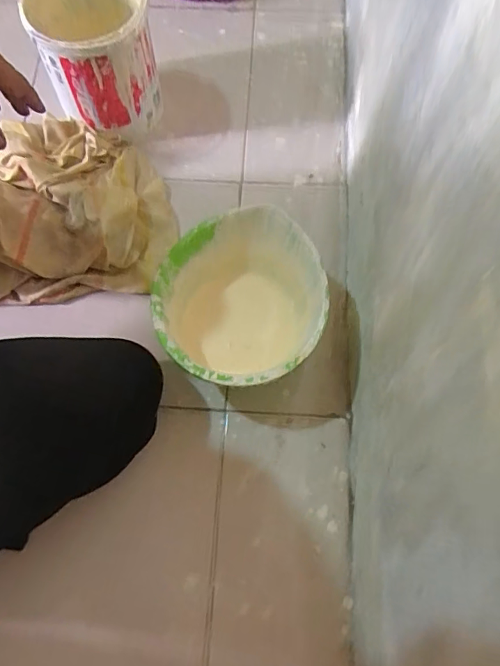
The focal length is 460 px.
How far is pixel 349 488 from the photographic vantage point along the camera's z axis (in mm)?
634

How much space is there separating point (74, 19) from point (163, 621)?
96.2 cm

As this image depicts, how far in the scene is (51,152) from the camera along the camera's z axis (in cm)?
82.8

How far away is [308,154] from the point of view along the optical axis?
0.903 metres

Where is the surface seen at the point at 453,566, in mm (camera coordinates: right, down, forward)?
(149, 172, 328)

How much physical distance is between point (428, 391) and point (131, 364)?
39.4 cm

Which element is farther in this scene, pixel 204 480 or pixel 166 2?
pixel 166 2

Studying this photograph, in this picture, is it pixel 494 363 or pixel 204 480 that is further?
pixel 204 480

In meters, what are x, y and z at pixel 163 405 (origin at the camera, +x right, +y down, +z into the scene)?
(-0.131, 0.111, 0.680)

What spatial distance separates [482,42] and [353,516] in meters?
0.527

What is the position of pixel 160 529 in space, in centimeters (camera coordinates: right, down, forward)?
(-13.0, 28.6, 63.3)

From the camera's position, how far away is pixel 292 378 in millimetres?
703

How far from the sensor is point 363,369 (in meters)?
0.660

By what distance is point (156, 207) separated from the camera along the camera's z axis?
2.735ft

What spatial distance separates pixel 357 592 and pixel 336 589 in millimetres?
28

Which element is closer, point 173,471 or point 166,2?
point 173,471

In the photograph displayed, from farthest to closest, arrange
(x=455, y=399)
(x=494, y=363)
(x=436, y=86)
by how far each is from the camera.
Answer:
(x=436, y=86), (x=455, y=399), (x=494, y=363)

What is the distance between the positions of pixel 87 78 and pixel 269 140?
12.90 inches

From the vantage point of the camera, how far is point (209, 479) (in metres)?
0.636

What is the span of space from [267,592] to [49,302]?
1.787 feet

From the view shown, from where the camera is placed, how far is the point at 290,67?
39.29 inches

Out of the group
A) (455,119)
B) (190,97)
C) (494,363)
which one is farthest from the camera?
(190,97)

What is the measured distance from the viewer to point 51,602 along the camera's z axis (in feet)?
1.912
